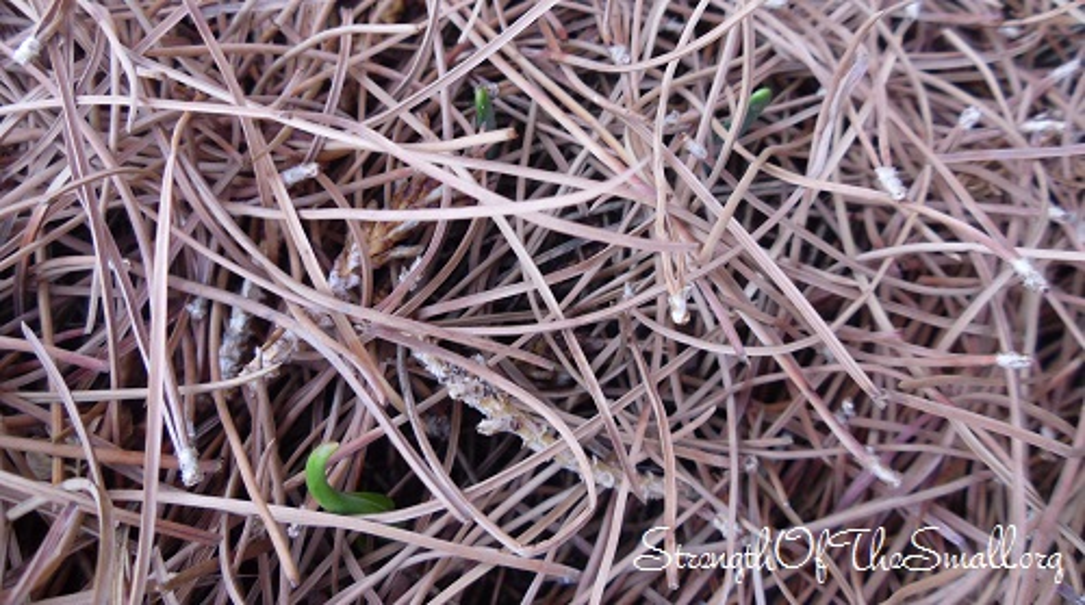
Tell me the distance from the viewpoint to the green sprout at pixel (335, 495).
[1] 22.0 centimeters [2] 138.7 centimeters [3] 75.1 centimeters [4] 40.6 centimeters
[1] 22.0 centimeters
